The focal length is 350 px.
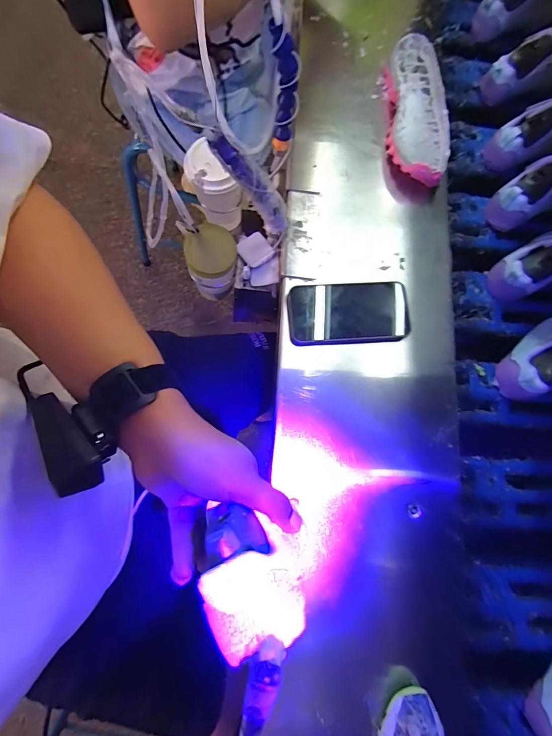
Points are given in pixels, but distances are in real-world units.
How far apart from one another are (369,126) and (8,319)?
0.569 m

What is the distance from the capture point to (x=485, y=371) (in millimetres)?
530

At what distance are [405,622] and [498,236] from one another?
614 millimetres

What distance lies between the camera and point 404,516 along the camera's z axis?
541 millimetres

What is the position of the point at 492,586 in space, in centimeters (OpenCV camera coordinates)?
(29.1, 29.3, 47.3)

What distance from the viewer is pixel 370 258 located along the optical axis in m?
0.501

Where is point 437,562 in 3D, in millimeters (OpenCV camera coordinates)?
(231, 278, 504)

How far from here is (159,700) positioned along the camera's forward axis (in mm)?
484

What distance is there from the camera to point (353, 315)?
1.532 ft

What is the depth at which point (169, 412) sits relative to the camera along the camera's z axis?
0.818 ft

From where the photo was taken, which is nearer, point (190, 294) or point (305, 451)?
point (305, 451)

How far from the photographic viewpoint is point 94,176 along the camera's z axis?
1.412 meters

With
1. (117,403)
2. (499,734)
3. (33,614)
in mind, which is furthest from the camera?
(499,734)

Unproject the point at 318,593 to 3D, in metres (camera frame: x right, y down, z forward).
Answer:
(0.068, 0.361, 0.563)

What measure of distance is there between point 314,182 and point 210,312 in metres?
0.785

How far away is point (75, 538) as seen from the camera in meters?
0.331

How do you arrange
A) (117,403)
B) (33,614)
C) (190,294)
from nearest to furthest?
(117,403) < (33,614) < (190,294)

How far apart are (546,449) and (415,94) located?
573 millimetres

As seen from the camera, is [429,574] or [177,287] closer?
[429,574]

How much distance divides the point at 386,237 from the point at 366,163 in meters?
0.128

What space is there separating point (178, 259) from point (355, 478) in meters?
1.017

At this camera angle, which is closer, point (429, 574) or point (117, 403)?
point (117, 403)

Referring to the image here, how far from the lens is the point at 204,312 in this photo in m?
1.249
